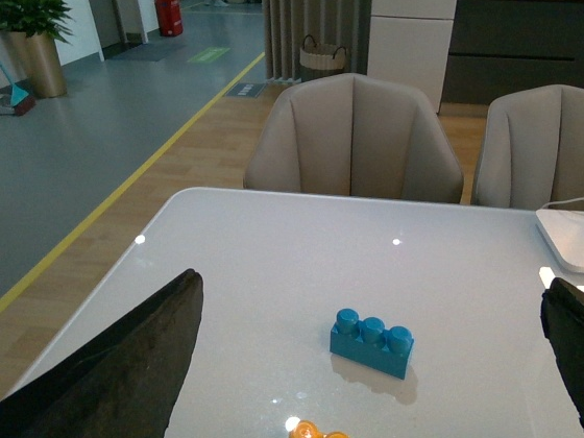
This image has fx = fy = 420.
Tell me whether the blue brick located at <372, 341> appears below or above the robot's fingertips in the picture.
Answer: In the picture, the blue brick located at <372, 341> is below the robot's fingertips.
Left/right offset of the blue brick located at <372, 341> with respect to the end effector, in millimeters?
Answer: That's 36 millimeters to the right.
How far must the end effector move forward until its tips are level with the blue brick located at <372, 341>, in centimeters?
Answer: Estimated 25 centimeters.
